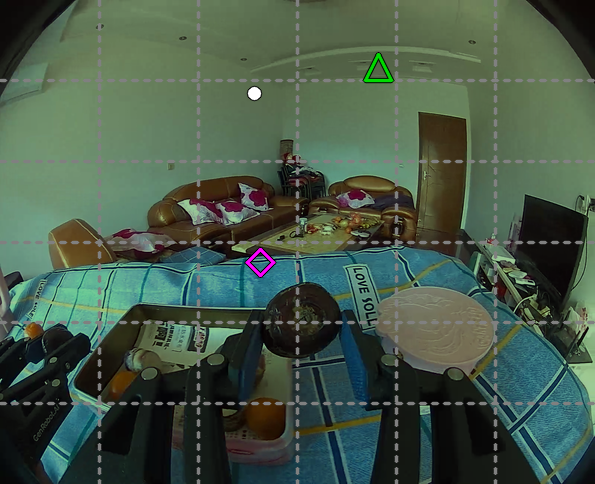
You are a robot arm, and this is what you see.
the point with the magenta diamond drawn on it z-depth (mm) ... 321
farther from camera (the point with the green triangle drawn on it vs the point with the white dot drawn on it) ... point with the white dot drawn on it
